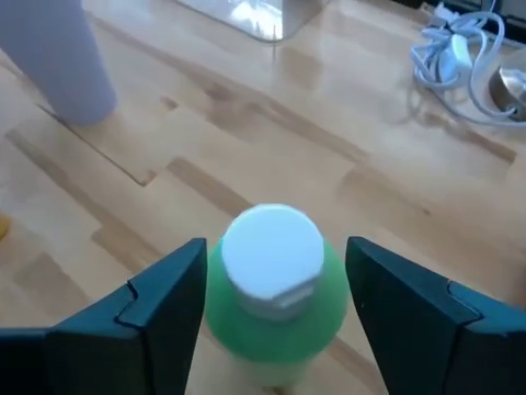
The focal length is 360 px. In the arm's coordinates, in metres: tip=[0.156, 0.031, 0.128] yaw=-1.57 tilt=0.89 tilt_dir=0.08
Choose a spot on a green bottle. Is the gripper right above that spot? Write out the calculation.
Green bottle: pixel (275, 279)
Spot straight below the gripper: (284, 254)
Gap right in the image ≈ -0.003 m
Gap up in the image ≈ -0.012 m
Image right, in the arm's axes = (cos(yaw), sin(yaw)) = (cos(-1.57), sin(-1.57)) = (0.001, -1.000)
Image up, in the arm's axes = (-sin(yaw), cos(yaw)) = (1.000, 0.001)
Move = gap right * image right + gap up * image up = -0.003 * (0.001, -1.000) + (-0.012) * (1.000, 0.001) = (-0.012, 0.003) m
Target = tip + move = (0.156, 0.031) + (-0.012, 0.003) = (0.144, 0.034) m
Distance to move = sqrt((-0.012)^2 + 0.003^2) = 0.012 m
Lined up (within 0.02 m)? 0.012 < 0.02, so yes
